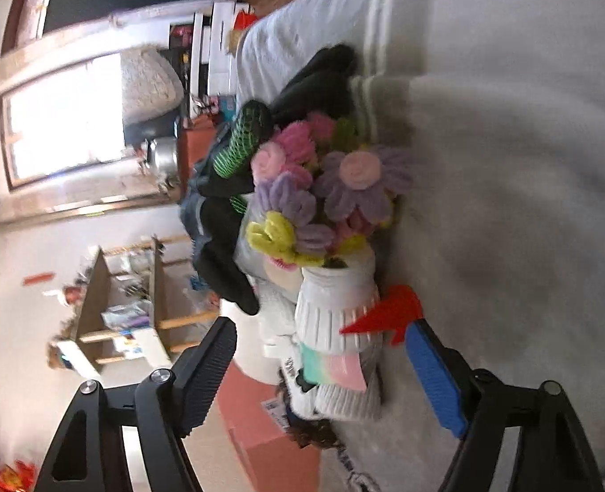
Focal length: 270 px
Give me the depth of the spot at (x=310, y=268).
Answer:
5.5 inches
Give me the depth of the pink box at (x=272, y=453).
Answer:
12.1 inches
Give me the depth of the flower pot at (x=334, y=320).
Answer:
5.7 inches
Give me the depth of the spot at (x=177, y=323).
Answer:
30.4 inches
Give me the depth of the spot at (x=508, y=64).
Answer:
2.3 inches
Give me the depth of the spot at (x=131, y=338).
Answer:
27.7 inches
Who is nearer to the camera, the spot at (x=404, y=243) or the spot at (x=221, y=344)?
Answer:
the spot at (x=221, y=344)
